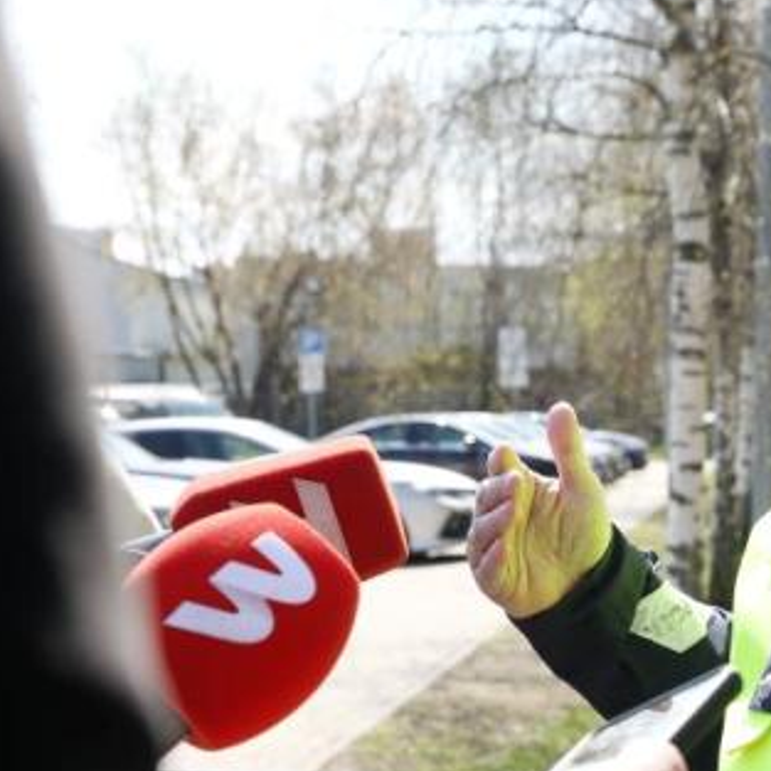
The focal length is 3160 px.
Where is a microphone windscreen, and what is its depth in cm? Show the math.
Position in the image: (245, 619)
Opposite edges: (213, 747), (272, 506)
Apparent size = sqrt((272 - 213)**2 + (747 - 506)**2) = 248 px
True size ~ 10.7 cm
Distance = focal length * true size / apparent size = 3160 * 10.7 / 248 = 136.3 cm
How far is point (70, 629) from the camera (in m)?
0.77
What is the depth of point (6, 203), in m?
0.77
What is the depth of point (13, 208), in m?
0.77
